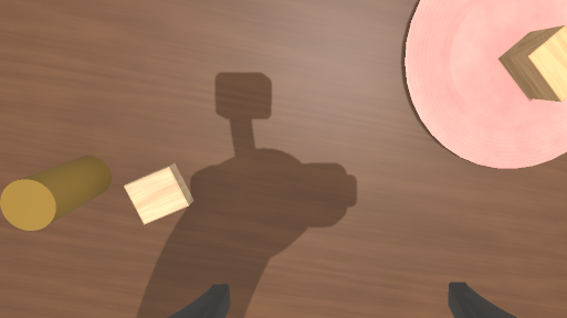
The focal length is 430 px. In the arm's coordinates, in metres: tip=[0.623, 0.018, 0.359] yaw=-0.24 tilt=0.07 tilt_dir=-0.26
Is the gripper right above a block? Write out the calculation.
Block: pixel (158, 193)
Spot straight below the gripper: (318, 153)
Gap right in the image ~ -0.144 m
Gap up in the image ~ -0.030 m
Image right, in the arm's axes = (cos(yaw), sin(yaw)) = (cos(-0.24), sin(-0.24)) = (0.971, -0.238)
Image up, in the arm's axes = (-sin(yaw), cos(yaw)) = (0.238, 0.971)
Move = gap right * image right + gap up * image up = -0.144 * (0.971, -0.238) + (-0.030) * (0.238, 0.971) = (-0.147, 0.005) m
Goal = tip + move = (0.623, 0.018) + (-0.147, 0.005) = (0.476, 0.023) m
Distance to move = sqrt((-0.147)**2 + 0.005**2) = 0.147 m
Lined up (within 0.02 m)? 0.147 >= 0.02, so no
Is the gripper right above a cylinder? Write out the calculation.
Cylinder: pixel (54, 192)
Spot straight below the gripper: (318, 153)
Gap right in the image ~ -0.194 m
Gap up in the image ~ -0.009 m
Image right, in the arm's axes = (cos(yaw), sin(yaw)) = (cos(-0.24), sin(-0.24)) = (0.971, -0.238)
Image up, in the arm's axes = (-sin(yaw), cos(yaw)) = (0.238, 0.971)
Move = gap right * image right + gap up * image up = -0.194 * (0.971, -0.238) + (-0.009) * (0.238, 0.971) = (-0.191, 0.037) m
Goal = tip + move = (0.623, 0.018) + (-0.191, 0.037) = (0.432, 0.055) m
Distance to move = sqrt((-0.191)**2 + 0.037**2) = 0.195 m
Lined up (within 0.02 m)? 0.195 >= 0.02, so no
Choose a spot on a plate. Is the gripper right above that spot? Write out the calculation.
Plate: pixel (493, 21)
Spot straight below the gripper: (318, 153)
Gap right in the image ~ 0.160 m
Gap up in the image ~ 0.120 m
Image right, in the arm's axes = (cos(yaw), sin(yaw)) = (cos(-0.24), sin(-0.24)) = (0.971, -0.238)
Image up, in the arm's axes = (-sin(yaw), cos(yaw)) = (0.238, 0.971)
Move = gap right * image right + gap up * image up = 0.160 * (0.971, -0.238) + 0.120 * (0.238, 0.971) = (0.184, 0.078) m
Goal = tip + move = (0.623, 0.018) + (0.184, 0.078) = (0.807, 0.096) m
Distance to move = sqrt(0.184**2 + 0.078**2) = 0.200 m
Lined up (within 0.02 m)? 0.200 >= 0.02, so no
